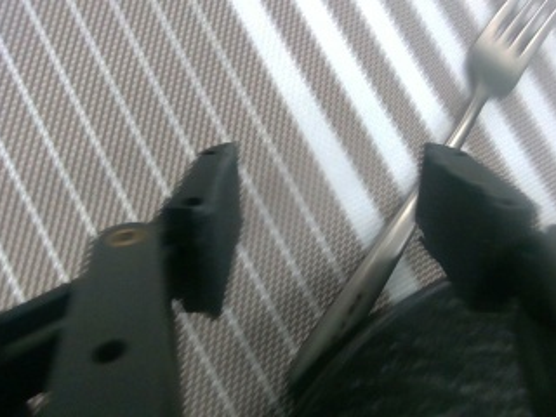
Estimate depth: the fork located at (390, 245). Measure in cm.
About 12.8 centimetres
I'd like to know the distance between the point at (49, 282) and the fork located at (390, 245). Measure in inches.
About 4.2 inches
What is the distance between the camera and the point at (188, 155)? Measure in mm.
About 127 millimetres
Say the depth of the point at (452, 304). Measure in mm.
About 106 millimetres
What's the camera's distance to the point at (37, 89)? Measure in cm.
About 12.5 centimetres
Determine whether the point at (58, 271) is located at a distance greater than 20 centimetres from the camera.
No
